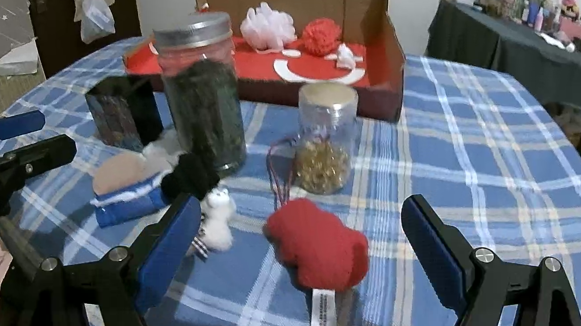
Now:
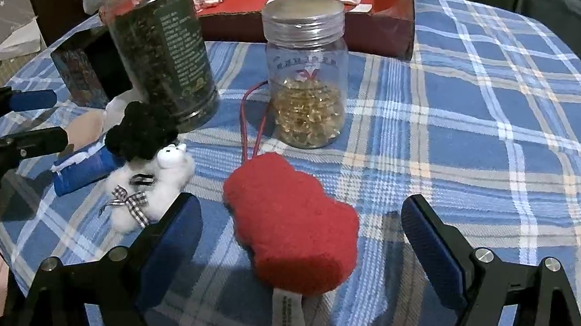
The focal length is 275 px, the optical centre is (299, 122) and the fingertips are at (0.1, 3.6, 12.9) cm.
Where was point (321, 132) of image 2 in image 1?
[333, 183]
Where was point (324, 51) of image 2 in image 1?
[339, 122]
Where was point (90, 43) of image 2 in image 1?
[132, 92]
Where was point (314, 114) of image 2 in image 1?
[330, 169]
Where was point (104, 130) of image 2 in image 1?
[148, 173]
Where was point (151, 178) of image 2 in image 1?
[203, 216]
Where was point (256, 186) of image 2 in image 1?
[292, 220]
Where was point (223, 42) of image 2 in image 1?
[243, 102]
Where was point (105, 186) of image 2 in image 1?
[154, 221]
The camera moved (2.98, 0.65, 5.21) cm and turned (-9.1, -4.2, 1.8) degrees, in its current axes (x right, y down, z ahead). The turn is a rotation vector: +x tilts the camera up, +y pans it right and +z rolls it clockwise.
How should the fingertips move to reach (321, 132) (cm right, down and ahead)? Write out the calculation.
Match in image 1: (333, 183)
Lens distortion: small
Without the rotation = (333, 183) rotated by (9.1, 4.2, -1.8) degrees = (354, 137)
Disparity in x = 354 − 321 = 33 px
Pixels from centre = 354 − 299 = 55 px
Depth = (focal length × move right − pixels from centre × move ahead) ÷ disparity = (275 × 2.98 − 55 × 5.21) ÷ 33 = (819.5 − 286.55) ÷ 33 = 532.95 ÷ 33 = 16.2 cm
Right of the camera = (x − centre x) × depth ÷ focal length = (321 − 299) × 16.2 ÷ 275 = 1.3 cm
Down from the camera = (y − centre y) × depth ÷ focal length = (132 − 122) × 16.2 ÷ 275 = 0.6 cm
From the fingertips = (right, down, depth) − fingertips = (1.3, 0.6, 16.2) − (0.1, 3.6, 12.9) = (1.2, -3.0, 3.3) cm
Between the fingers? no
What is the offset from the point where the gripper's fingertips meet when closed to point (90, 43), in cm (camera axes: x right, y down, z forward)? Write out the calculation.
Match in image 1: (132, 92)
Lens distortion: too large to triangulate
Depth by eye ≈ 16.8 cm
Right of the camera ≈ -16.9 cm
Down from the camera ≈ -6.4 cm
From the fingertips = (right, down, depth) − fingertips = (-16.9, -6.4, 16.8) − (0.1, 3.6, 12.9) = (-17.0, -10.0, 3.9) cm
Between the fingers? no
